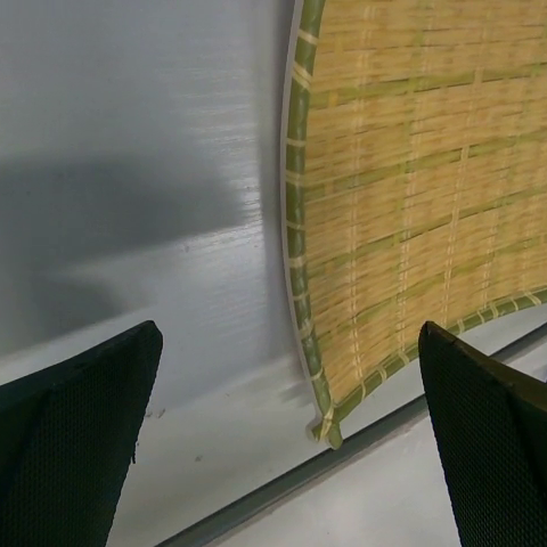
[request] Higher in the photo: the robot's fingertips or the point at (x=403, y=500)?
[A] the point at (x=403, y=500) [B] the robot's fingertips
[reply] B
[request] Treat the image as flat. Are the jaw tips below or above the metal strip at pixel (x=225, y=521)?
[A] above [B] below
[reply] A
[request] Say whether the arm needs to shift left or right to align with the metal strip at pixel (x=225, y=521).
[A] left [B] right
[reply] A
